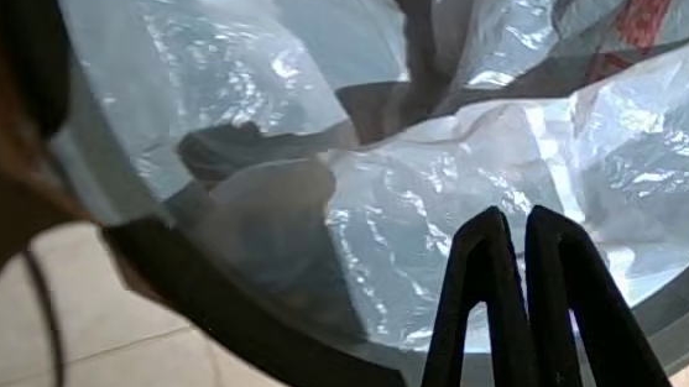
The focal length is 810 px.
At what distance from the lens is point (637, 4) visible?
0.277 m

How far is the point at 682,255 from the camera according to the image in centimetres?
22.8

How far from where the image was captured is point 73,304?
475 millimetres

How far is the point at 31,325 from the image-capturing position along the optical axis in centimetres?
47.2

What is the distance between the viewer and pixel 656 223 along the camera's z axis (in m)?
0.230
